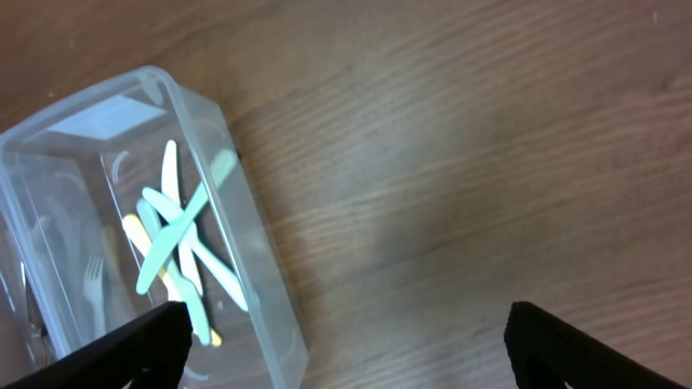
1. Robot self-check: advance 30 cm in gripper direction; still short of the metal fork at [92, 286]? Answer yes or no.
no
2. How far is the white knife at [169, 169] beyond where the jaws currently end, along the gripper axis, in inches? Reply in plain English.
Along the tool axis, the white knife at [169, 169] sits beyond the tool tip by 11.0 in.
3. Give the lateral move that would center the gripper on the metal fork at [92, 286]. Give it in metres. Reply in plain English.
Lining my fingers up with the metal fork at [92, 286] takes a sideways move of 0.272 m left.
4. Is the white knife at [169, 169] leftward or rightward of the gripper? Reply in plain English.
The white knife at [169, 169] is positioned to the gripper's left.
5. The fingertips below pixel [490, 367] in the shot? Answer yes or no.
No.
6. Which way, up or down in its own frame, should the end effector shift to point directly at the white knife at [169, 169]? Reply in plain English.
In the gripper frame, the vertical direction toward the white knife at [169, 169] is down.
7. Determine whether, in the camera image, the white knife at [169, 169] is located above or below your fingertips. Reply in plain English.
The white knife at [169, 169] appears above the fingertips in the camera image.
